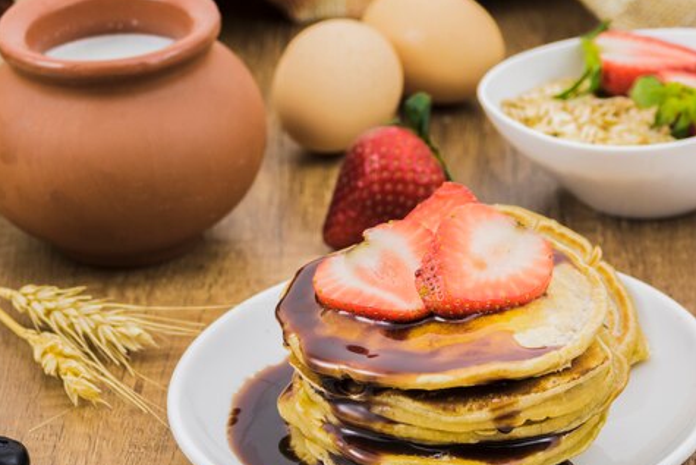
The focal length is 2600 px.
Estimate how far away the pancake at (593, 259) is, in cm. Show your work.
Endpoints: (514, 205), (645, 361)
Actual span ≈ 5.7 cm
Apparent span = √((645 − 514)² + (361 − 205)²) = 204 px
Distance = focal length × actual span ÷ apparent span = 2600 × 5.7 ÷ 204 = 72.6 cm
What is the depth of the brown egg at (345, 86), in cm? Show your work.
Endpoints: (337, 18), (337, 153)
Actual span ≈ 4.5 cm
Apparent span = 153 − 18 = 135 px
Distance = focal length × actual span ÷ apparent span = 2600 × 4.5 ÷ 135 = 86.7 cm
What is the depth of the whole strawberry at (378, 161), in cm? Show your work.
Endpoints: (423, 92), (329, 247)
Actual span ≈ 5.6 cm
Apparent span = √((423 − 329)² + (247 − 92)²) = 181 px
Distance = focal length × actual span ÷ apparent span = 2600 × 5.6 ÷ 181 = 80.4 cm
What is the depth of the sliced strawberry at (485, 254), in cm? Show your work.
Endpoints: (417, 270), (553, 270)
Actual span ≈ 3.5 cm
Apparent span = 553 − 417 = 136 px
Distance = focal length × actual span ÷ apparent span = 2600 × 3.5 ÷ 136 = 66.9 cm
